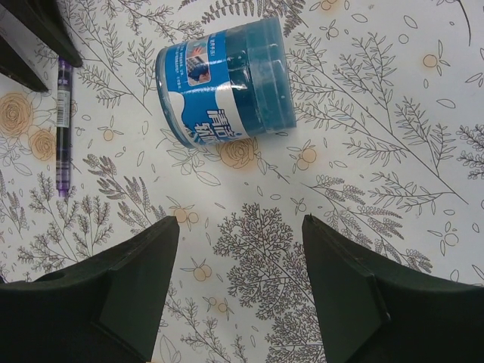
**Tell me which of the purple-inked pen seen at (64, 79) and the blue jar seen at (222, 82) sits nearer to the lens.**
The blue jar is closer to the camera.

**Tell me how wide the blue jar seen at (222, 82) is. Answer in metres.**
roughly 0.070 m

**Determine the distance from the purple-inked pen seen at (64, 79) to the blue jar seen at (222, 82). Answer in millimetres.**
They're about 167 mm apart.

